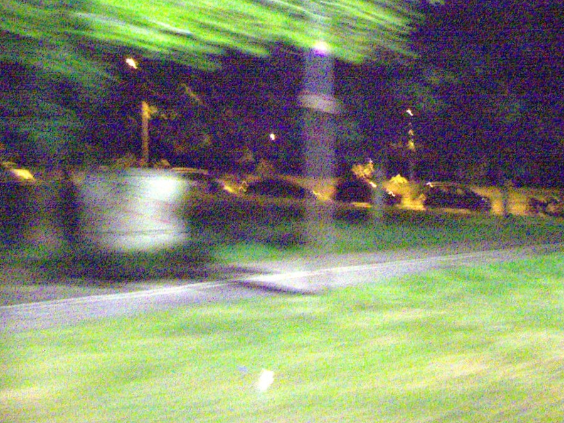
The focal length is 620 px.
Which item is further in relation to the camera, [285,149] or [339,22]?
[285,149]

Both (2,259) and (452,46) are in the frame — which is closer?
(2,259)

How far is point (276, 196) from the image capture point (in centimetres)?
3269

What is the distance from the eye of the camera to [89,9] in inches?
145

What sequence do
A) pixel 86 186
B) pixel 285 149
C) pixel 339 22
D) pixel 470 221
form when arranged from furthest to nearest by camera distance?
pixel 470 221 → pixel 285 149 → pixel 86 186 → pixel 339 22

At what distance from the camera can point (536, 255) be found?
1214 centimetres

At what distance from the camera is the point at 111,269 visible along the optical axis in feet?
33.9

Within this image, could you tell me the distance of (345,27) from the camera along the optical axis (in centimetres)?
326

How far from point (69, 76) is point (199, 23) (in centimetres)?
609

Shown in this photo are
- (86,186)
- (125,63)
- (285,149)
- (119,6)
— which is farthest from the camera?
(285,149)

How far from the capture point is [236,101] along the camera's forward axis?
31057mm

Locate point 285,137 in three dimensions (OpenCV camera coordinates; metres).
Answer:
(0.09, -2.19, 19.13)

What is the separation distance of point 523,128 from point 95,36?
18.4 metres

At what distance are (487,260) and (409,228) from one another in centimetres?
557

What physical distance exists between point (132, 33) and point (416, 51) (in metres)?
11.8

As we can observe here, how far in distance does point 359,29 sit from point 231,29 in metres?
0.69

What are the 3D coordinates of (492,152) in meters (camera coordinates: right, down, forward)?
(7.41, -2.03, 22.05)

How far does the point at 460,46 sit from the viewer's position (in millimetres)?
16037

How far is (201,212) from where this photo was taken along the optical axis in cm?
2274

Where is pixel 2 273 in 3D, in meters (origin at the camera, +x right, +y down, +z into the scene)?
(-4.44, 0.94, 9.84)

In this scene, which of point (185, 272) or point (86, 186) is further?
point (86, 186)

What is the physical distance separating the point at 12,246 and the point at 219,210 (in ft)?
41.9

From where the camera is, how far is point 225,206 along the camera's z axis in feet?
81.5
